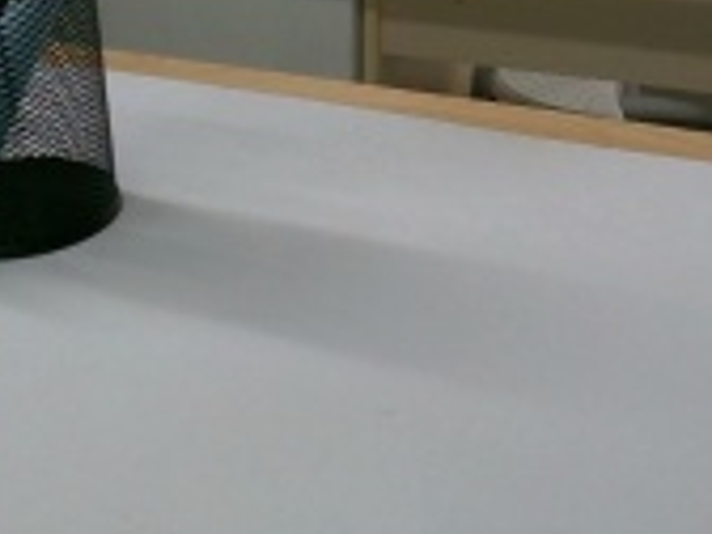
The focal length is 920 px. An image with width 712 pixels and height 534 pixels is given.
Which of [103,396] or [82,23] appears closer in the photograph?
[103,396]

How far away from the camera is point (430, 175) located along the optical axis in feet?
1.310

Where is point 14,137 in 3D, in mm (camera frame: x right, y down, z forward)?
(-119, -45, 315)

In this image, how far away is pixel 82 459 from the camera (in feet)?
0.777

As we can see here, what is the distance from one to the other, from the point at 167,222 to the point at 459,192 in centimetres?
12.0

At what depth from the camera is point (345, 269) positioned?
1.076ft

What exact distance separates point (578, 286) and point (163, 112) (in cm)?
24.6

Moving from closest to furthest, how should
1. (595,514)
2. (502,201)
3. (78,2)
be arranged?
(595,514), (78,2), (502,201)

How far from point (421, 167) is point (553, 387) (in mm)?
162

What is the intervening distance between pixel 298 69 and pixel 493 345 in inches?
55.18

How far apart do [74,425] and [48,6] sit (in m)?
0.142

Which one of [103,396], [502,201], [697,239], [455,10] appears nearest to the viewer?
[103,396]

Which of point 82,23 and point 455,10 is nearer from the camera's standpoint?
point 82,23

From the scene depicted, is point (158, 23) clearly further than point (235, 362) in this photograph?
Yes

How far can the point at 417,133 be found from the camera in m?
0.445

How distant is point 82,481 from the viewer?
0.756 ft

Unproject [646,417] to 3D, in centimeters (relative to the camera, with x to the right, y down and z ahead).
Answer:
(7.9, 4.1, 25.6)

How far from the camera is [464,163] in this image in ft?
1.349

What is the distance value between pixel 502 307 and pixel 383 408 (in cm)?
6.9

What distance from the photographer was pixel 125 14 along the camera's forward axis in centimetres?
171.9

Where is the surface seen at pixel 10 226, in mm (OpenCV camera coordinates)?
(-126, -15, 328)

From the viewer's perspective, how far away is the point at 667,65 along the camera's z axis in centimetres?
141.6

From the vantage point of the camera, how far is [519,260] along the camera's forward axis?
0.335 metres
